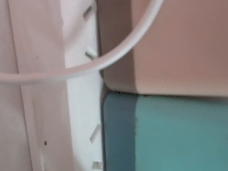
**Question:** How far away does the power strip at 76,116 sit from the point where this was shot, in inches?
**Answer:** 3.1in

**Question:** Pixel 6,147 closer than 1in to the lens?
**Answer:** no

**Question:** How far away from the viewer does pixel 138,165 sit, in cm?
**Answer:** 8.7cm

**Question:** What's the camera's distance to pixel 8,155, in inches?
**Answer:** 3.1in

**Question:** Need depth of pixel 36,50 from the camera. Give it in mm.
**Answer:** 75mm

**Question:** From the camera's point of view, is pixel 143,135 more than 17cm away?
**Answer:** no

